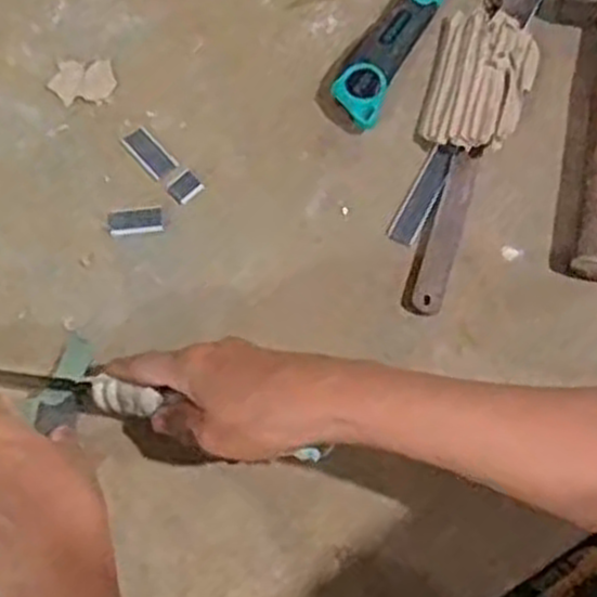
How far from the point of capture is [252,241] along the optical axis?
0.580m

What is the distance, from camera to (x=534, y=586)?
1.633 feet

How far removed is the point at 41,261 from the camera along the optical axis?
574 mm

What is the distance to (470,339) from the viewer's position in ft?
1.777

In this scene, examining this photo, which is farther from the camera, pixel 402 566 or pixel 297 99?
pixel 297 99

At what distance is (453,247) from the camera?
1.850 ft

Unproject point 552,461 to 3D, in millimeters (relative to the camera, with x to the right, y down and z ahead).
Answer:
(117, 75, 400)

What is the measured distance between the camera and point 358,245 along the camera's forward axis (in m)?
0.571

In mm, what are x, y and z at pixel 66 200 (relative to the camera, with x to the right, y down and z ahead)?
(-155, -66, 591)

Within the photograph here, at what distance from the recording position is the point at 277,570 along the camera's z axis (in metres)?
0.502

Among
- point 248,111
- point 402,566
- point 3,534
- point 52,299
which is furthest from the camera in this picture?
point 248,111

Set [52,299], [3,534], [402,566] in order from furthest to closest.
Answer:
[52,299] → [402,566] → [3,534]

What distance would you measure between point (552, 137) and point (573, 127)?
0.016m

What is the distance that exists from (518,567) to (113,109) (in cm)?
40.0

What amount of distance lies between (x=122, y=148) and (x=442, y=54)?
23.6cm

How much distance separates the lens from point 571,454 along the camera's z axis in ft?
1.304

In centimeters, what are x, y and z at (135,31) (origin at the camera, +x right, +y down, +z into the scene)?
(-12.1, -19.8, 64.4)

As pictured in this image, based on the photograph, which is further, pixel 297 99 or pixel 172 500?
pixel 297 99

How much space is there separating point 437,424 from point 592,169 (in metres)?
0.241

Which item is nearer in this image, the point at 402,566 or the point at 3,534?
the point at 3,534

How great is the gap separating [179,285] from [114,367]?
0.085 m

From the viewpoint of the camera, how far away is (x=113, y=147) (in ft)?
1.988

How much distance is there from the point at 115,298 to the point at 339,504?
19.0 cm
